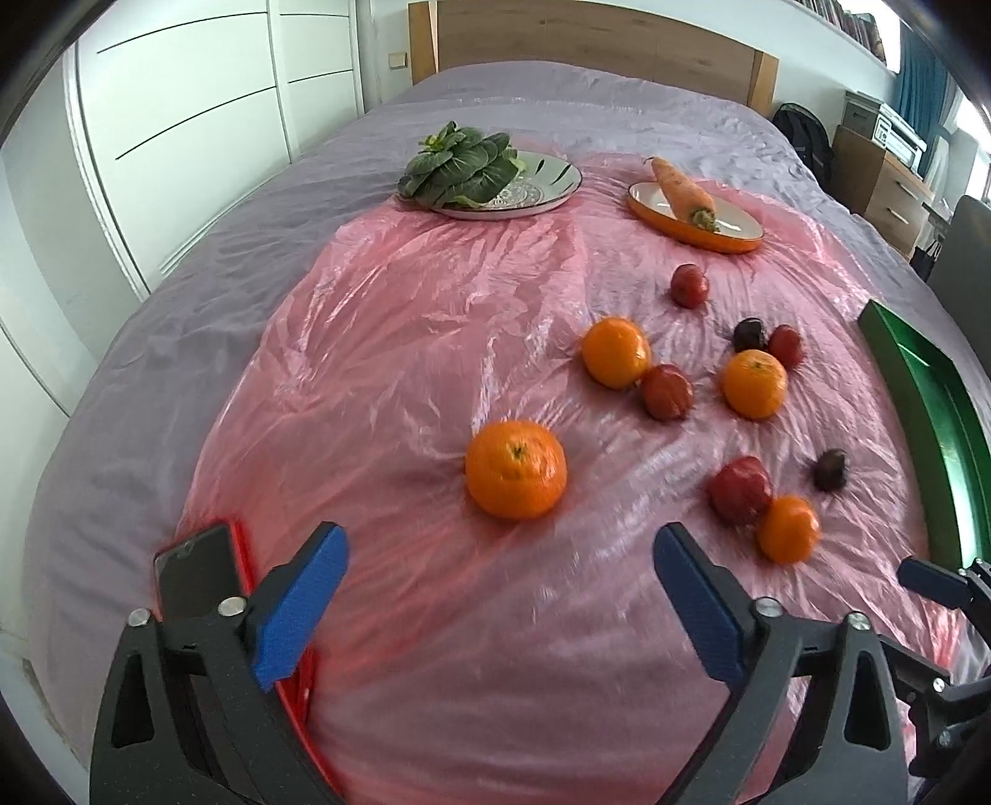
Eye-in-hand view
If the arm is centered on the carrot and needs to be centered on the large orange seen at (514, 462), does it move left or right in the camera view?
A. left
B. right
A
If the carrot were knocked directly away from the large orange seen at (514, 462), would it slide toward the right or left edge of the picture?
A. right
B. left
A
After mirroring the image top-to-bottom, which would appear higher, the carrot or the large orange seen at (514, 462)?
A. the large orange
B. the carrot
A
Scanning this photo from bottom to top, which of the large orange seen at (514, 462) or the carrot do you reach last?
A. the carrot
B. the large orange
A
